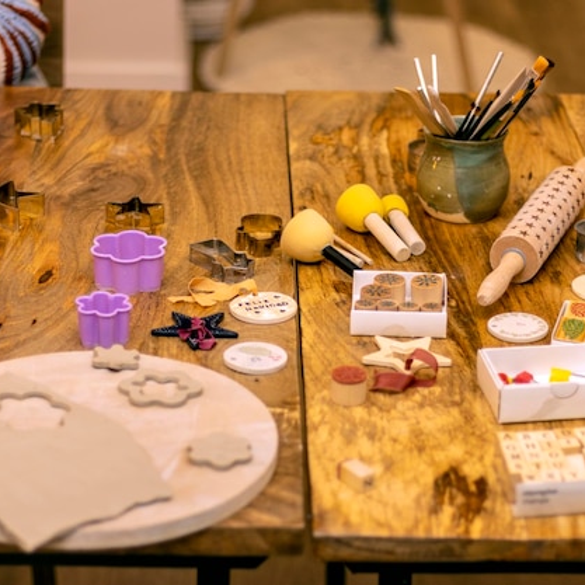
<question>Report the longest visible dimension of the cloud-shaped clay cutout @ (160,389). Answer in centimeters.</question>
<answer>6 centimetres.</answer>
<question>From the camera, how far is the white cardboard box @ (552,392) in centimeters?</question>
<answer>153 centimetres.</answer>
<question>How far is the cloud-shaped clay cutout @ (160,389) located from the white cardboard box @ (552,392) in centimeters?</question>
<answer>29 centimetres.</answer>
